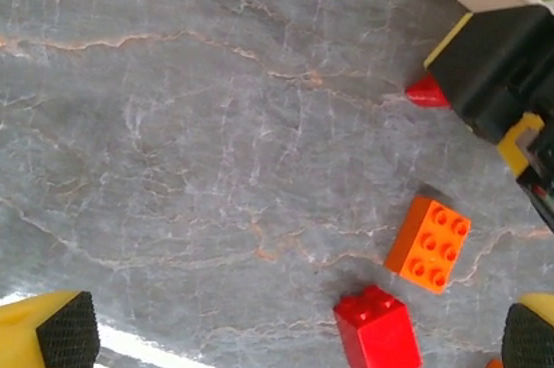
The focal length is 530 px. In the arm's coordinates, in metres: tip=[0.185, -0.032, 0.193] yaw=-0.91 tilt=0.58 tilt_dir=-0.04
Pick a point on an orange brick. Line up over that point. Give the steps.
Orange brick: pixel (429, 242)
Going straight down, the gripper lands at: (160, 186)
Gap right in the image ≈ 0.149 m
Gap up in the image ≈ -0.038 m
Image right, in the arm's axes = (cos(yaw), sin(yaw)) = (cos(-0.91), sin(-0.91)) = (0.614, -0.790)
Image up, in the arm's axes = (-sin(yaw), cos(yaw)) = (0.790, 0.614)
Move = gap right × image right + gap up × image up = 0.149 × (0.614, -0.790) + (-0.038) × (0.790, 0.614) = (0.061, -0.141) m
New position = tip + move = (0.185, -0.032) + (0.061, -0.141) = (0.246, -0.173) m
Length of the move = √(0.061² + (-0.141)²) = 0.154 m
Already lined up (within 0.02 m)? 0.154 ≥ 0.02, so no
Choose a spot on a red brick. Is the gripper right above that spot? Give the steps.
Red brick: pixel (378, 335)
Going straight down, the gripper lands at: (160, 186)
Gap right in the image ≈ 0.108 m
Gap up in the image ≈ -0.083 m
Image right, in the arm's axes = (cos(yaw), sin(yaw)) = (cos(-0.91), sin(-0.91)) = (0.614, -0.790)
Image up, in the arm's axes = (-sin(yaw), cos(yaw)) = (0.790, 0.614)
Move = gap right × image right + gap up × image up = 0.108 × (0.614, -0.790) + (-0.083) × (0.790, 0.614) = (0.001, -0.136) m
New position = tip + move = (0.185, -0.032) + (0.001, -0.136) = (0.186, -0.168) m
Length of the move = √(0.001² + (-0.136)²) = 0.136 m
Lined up (within 0.02 m)? 0.136 ≥ 0.02, so no
